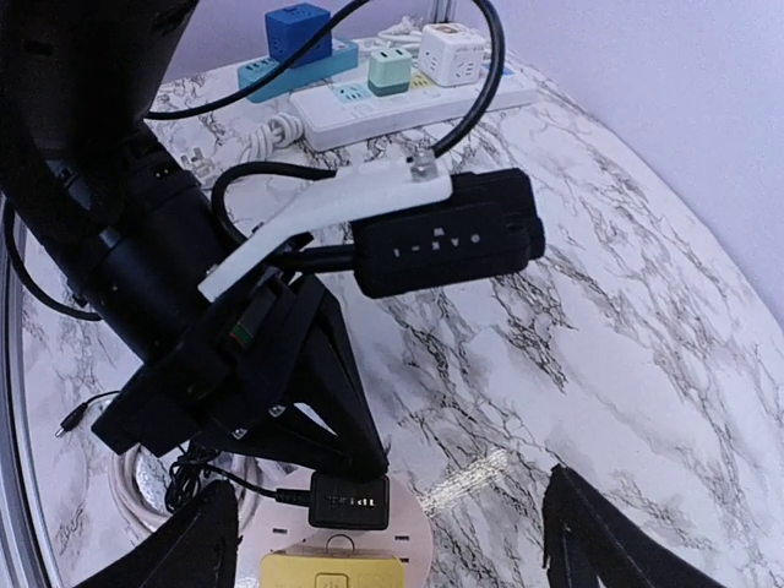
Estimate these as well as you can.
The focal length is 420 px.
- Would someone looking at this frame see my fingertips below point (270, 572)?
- no
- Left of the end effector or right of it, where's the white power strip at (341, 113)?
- left
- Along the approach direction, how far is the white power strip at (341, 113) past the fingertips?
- roughly 371 mm
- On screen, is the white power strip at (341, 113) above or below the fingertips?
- above
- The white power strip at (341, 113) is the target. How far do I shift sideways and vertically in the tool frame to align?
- left by 40 mm / up by 73 mm
